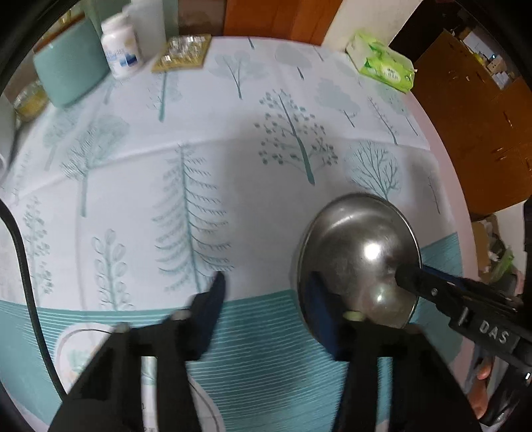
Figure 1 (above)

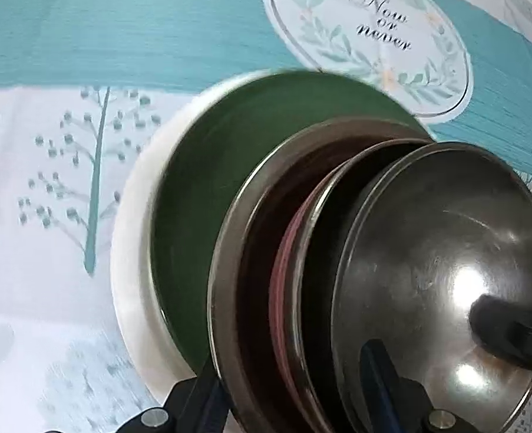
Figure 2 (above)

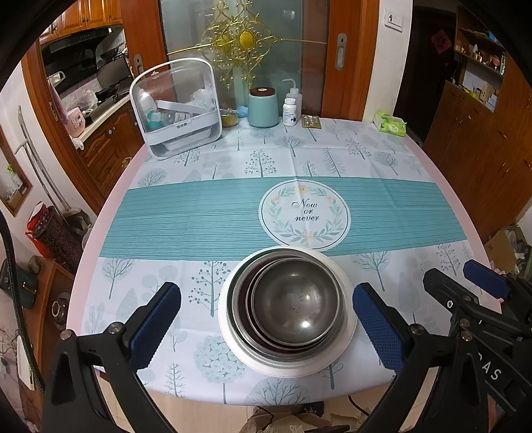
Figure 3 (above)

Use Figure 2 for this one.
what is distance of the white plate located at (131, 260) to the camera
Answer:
around 16 centimetres
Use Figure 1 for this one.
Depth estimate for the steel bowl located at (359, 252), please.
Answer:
around 14 centimetres
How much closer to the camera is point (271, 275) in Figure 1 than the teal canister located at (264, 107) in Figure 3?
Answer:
47 centimetres
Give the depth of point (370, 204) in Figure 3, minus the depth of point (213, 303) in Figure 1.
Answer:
36 centimetres
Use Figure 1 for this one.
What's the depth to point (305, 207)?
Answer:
around 18 centimetres
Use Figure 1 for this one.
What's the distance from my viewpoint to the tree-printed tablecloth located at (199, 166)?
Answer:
around 17 centimetres
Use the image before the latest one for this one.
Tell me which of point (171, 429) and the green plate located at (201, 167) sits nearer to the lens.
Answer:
point (171, 429)
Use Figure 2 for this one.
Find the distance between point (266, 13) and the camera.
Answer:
around 24 centimetres
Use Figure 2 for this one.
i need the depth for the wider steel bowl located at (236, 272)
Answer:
around 10 centimetres
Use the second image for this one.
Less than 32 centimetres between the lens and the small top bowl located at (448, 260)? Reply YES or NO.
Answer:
YES
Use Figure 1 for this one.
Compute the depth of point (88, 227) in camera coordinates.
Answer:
around 14 centimetres
